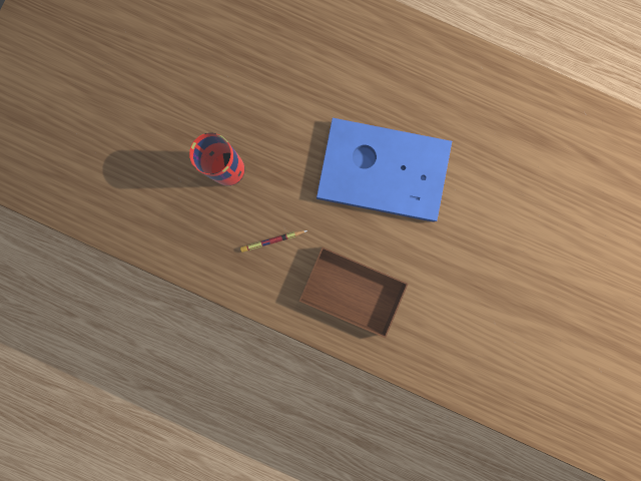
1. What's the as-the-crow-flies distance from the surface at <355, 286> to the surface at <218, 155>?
31.2 centimetres
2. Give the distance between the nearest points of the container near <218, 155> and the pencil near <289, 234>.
10.3 centimetres
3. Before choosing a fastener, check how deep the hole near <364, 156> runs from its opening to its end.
1.5 centimetres
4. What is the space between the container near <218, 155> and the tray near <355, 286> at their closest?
17.5 centimetres
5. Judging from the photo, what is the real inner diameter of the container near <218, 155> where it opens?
5.6 centimetres
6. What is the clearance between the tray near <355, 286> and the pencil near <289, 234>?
3.6 centimetres
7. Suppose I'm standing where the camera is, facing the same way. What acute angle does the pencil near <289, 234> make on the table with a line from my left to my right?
16°
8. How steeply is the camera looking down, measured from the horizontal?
88°
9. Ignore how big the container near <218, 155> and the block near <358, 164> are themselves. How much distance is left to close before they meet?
12.6 centimetres
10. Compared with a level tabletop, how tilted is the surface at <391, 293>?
1°
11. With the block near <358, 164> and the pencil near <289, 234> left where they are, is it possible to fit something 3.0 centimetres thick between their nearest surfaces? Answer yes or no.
Yes
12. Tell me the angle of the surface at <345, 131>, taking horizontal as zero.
0°
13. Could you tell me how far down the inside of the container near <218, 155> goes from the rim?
9.7 centimetres
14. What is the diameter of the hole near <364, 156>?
3.9 centimetres
